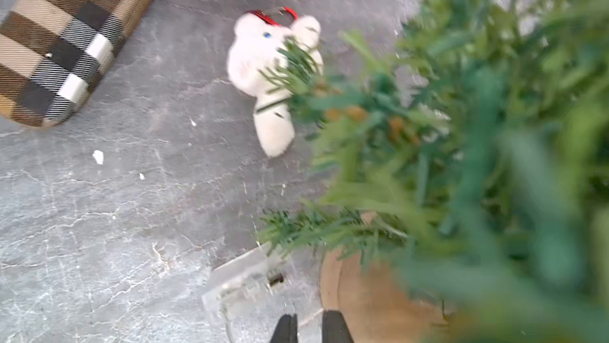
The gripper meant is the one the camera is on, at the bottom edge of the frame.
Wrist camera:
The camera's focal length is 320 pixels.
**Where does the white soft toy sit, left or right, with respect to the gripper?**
left

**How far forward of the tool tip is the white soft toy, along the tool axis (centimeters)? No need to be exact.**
18

